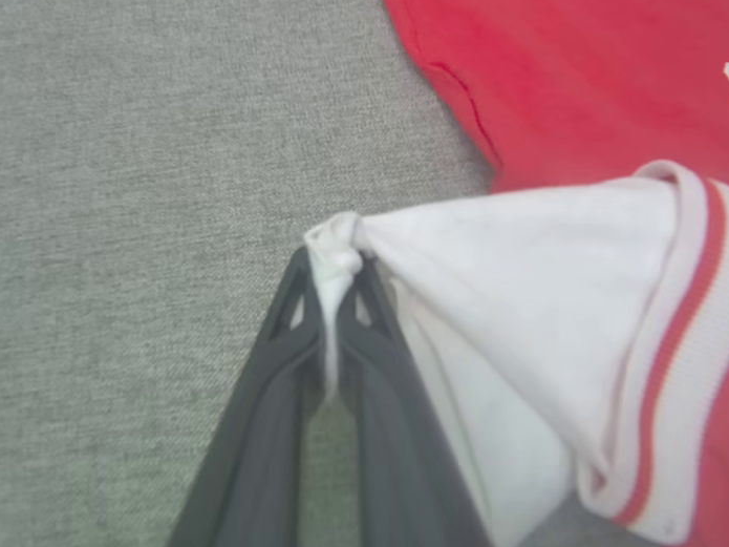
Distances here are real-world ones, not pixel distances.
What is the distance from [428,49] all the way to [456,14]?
0.067 feet

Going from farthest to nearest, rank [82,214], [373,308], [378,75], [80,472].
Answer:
[378,75] > [82,214] > [80,472] > [373,308]

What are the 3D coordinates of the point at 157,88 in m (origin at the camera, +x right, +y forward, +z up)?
(-0.066, 0.159, 0.059)

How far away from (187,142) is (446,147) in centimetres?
7.8

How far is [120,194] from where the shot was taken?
0.470ft

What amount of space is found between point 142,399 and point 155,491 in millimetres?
21

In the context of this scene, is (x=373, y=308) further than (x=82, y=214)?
No

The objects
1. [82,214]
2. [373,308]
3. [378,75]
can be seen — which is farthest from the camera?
[378,75]

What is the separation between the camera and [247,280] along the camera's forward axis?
0.442 ft

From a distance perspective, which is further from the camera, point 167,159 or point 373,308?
point 167,159

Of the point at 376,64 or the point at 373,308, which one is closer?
the point at 373,308

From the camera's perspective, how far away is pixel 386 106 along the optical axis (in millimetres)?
157

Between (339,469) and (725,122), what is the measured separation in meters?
0.15

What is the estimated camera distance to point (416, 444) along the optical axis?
0.07 m

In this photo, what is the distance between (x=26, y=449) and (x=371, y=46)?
149mm

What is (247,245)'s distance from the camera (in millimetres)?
138

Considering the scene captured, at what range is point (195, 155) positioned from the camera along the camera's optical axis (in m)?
0.15

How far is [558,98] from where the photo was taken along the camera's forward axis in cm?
15.4

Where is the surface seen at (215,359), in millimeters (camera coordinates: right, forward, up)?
(-36, 128, -21)

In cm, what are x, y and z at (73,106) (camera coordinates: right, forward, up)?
(-9.2, 15.6, 5.3)

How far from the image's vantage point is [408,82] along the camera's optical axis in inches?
6.31

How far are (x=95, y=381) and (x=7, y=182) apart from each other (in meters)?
0.07

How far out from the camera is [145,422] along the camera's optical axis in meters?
0.12
